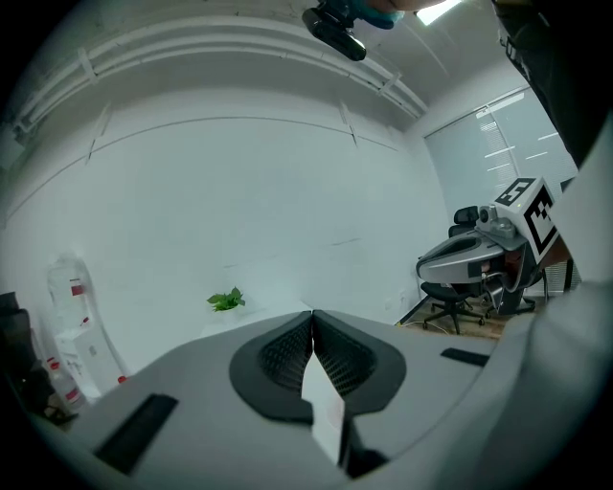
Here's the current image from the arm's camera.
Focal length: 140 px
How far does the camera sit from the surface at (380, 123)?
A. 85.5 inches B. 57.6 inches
B
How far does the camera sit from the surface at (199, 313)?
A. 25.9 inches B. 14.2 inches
A
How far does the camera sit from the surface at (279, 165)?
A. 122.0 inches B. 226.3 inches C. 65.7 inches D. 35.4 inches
D
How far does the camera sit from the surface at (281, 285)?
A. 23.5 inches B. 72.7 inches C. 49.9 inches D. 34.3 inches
D
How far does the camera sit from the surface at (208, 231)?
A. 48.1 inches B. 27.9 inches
B
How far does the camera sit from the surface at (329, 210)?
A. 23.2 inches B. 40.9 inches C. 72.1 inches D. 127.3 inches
B
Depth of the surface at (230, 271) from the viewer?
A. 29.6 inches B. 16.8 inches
A
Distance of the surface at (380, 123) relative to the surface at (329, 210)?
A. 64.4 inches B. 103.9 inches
A
